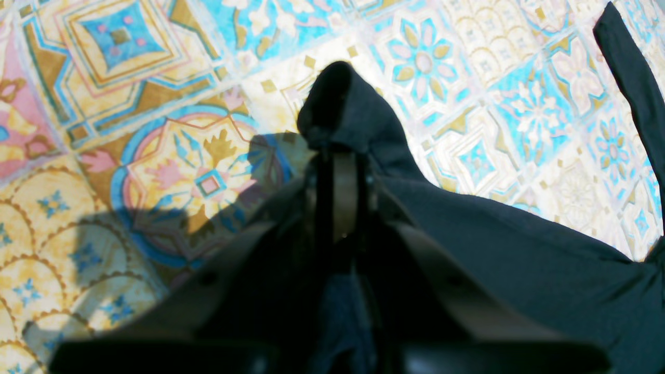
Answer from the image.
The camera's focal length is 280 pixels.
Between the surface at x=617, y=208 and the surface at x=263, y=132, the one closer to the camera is the surface at x=263, y=132.
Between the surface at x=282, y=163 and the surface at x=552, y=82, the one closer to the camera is the surface at x=282, y=163.
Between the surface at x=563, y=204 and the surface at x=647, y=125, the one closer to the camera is the surface at x=563, y=204.
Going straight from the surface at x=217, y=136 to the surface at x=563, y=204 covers 29.2 centimetres.
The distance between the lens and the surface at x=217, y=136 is 15.8 centimetres.
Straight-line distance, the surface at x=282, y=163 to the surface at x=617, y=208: 34.1 centimetres.
